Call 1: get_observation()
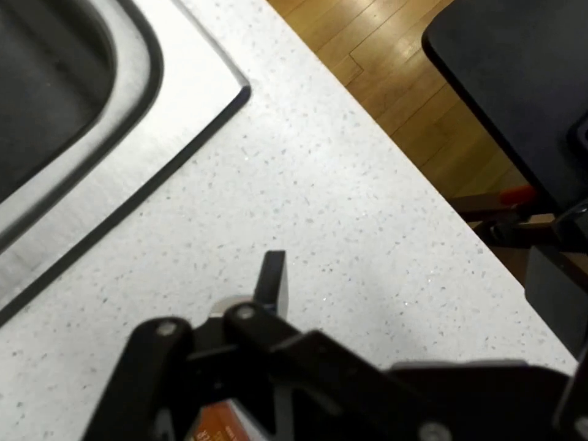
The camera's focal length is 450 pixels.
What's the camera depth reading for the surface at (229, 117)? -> 0.265 m.
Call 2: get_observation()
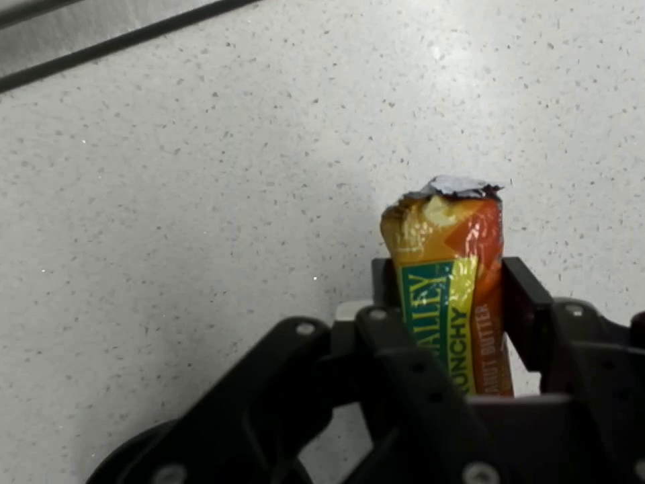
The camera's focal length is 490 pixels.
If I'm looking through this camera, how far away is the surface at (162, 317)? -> 0.283 m.
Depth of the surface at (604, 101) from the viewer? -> 0.264 m.
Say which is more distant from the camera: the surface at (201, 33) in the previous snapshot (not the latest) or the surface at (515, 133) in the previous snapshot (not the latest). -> The surface at (515, 133) in the previous snapshot (not the latest).
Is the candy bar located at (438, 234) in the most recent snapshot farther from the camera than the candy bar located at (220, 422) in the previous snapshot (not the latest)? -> Nope.
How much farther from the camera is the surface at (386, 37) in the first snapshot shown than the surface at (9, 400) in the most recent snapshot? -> 0.928 m.
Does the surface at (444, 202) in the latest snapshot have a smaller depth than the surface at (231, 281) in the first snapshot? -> Yep.
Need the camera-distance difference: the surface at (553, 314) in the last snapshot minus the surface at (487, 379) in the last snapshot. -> -0.038 m.
